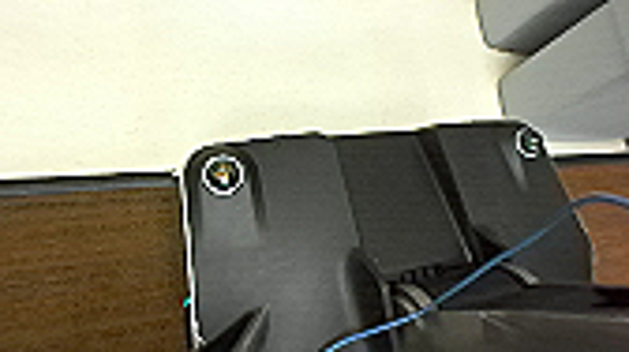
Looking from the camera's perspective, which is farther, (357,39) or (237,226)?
(357,39)

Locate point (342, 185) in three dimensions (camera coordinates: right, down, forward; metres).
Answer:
(0.042, 0.014, 0.501)

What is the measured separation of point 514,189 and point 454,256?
6.64 inches

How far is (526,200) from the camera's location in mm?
579

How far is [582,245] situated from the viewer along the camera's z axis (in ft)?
1.907

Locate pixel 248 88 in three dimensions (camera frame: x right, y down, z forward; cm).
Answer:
(-15.6, -21.2, 81.4)

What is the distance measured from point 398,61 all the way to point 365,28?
0.134 m

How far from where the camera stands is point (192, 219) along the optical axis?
17.23 inches

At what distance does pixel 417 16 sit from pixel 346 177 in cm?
72.4

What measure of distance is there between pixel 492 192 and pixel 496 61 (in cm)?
69.0

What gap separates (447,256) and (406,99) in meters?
0.534

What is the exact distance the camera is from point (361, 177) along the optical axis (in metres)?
0.555

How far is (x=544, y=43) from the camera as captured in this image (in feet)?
3.470

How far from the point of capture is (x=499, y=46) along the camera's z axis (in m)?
1.079

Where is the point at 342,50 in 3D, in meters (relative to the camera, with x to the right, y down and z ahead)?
(0.077, -0.341, 0.920)

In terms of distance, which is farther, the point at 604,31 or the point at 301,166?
the point at 604,31

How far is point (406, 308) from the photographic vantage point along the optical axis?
384 mm

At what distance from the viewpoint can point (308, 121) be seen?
0.836 m

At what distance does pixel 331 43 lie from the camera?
916 mm

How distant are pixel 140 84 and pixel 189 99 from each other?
0.106 metres

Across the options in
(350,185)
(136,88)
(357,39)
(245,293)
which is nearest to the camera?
(245,293)

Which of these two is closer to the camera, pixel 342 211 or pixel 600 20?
pixel 342 211

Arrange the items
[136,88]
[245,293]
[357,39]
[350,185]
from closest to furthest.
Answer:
[245,293] → [350,185] → [136,88] → [357,39]
